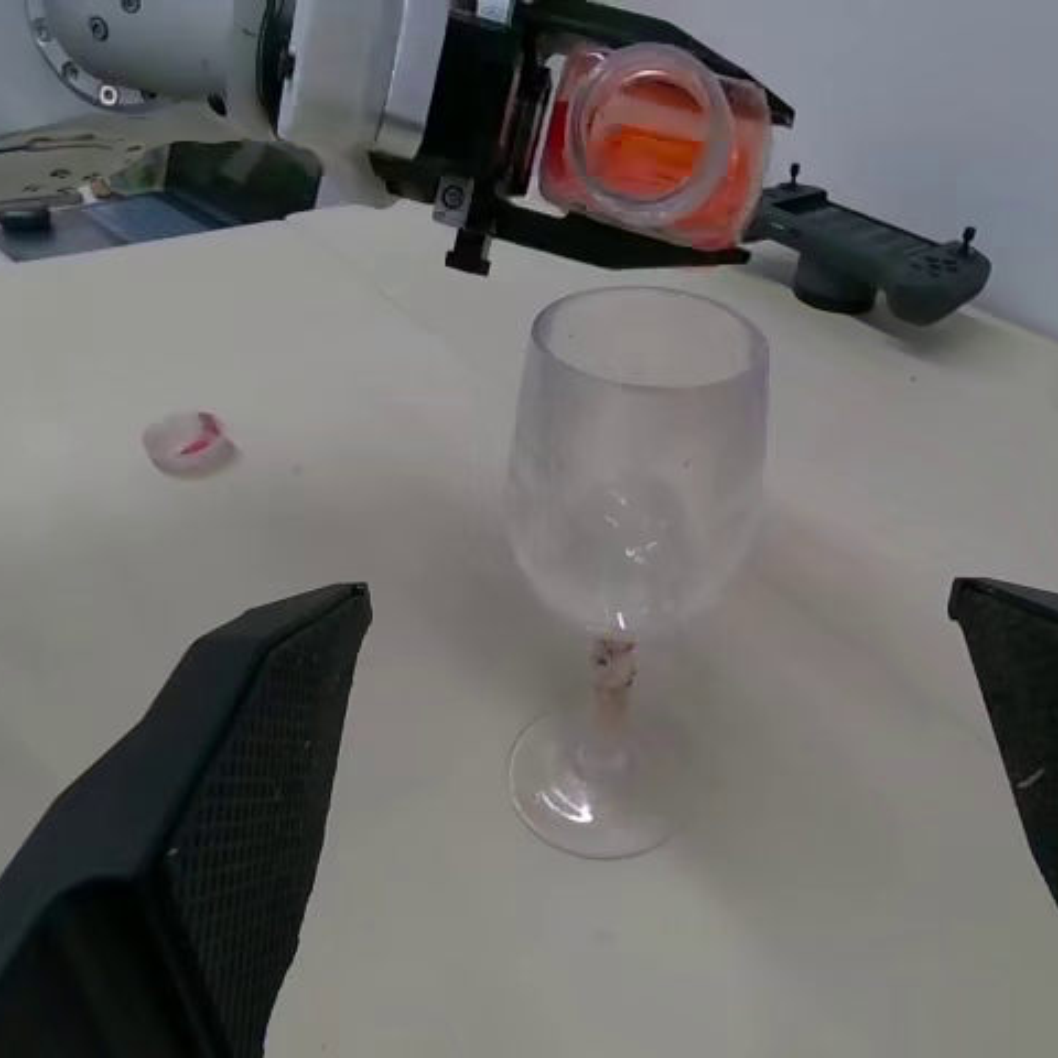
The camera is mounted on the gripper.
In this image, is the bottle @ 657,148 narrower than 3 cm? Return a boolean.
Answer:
false
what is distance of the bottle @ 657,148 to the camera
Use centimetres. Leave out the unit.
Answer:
20.7
